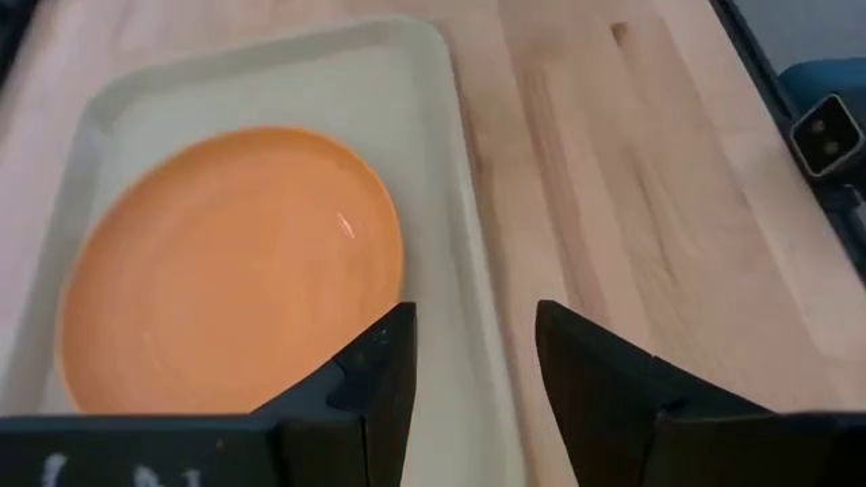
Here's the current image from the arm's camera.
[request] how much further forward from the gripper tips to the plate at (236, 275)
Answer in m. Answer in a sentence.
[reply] In the gripper's forward direction, the gap from the tips to the plate at (236, 275) measures 0.215 m.
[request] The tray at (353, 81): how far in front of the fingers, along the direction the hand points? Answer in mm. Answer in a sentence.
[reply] Ignoring sideways offset, the tray at (353, 81) is ahead of the fingertips along the approach axis by 345 mm.
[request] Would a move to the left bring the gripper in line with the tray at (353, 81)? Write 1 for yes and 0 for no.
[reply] 1
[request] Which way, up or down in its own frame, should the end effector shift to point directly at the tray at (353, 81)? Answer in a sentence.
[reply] For pointing at the tray at (353, 81), the required vertical shift in the gripper frame is up.
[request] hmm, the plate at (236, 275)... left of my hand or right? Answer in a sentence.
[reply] Relative to my fingers, the plate at (236, 275) is on my left.
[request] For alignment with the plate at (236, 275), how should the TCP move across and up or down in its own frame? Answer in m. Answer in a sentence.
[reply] Aligning the claw with the plate at (236, 275) in the end effector's frame takes 0.167 m to the left and 0.080 m down.
